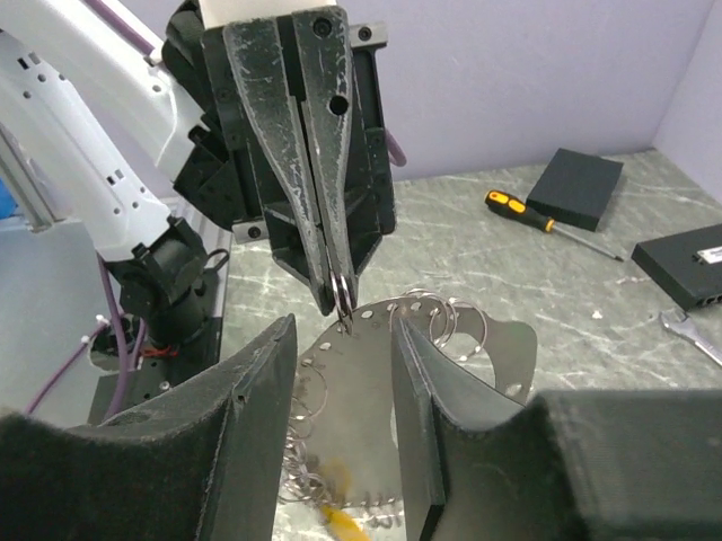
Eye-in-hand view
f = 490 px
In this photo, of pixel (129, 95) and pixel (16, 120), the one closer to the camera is pixel (129, 95).
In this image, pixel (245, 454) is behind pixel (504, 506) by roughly 4.1 centimeters.
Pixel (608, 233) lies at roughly 66.1 centimeters from the camera.
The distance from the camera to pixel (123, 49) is 31.5 centimeters.
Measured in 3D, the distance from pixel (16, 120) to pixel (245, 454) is 41.1 centimeters.
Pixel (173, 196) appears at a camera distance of 78.9 centimeters.
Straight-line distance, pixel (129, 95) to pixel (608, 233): 60.0 centimeters.
